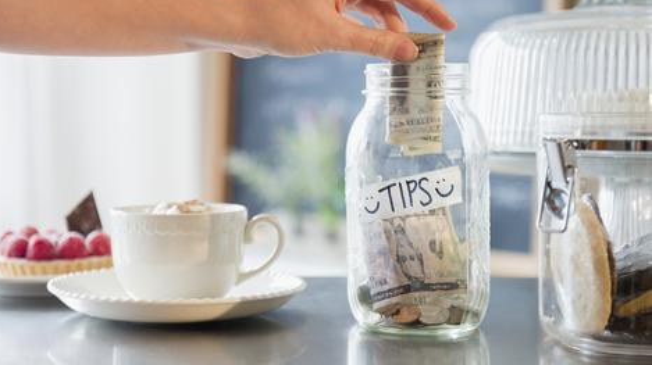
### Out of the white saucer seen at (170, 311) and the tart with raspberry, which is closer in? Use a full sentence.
Of the white saucer seen at (170, 311) and the tart with raspberry, nearest the camera position is the white saucer.

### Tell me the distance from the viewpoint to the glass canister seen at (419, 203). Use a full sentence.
The camera is separated from the glass canister seen at (419, 203) by 100.9 cm.

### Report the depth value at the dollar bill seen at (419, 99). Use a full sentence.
Looking through the camera, the dollar bill seen at (419, 99) is about 102.6 cm away.

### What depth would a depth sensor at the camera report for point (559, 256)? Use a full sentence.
Seen from the camera, point (559, 256) lies at a depth of 100.4 cm.

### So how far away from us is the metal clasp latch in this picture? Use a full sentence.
The distance from the camera to the metal clasp latch is 99.7 cm.

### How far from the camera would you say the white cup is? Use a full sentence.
The range from the camera to the white cup is 108.3 cm.

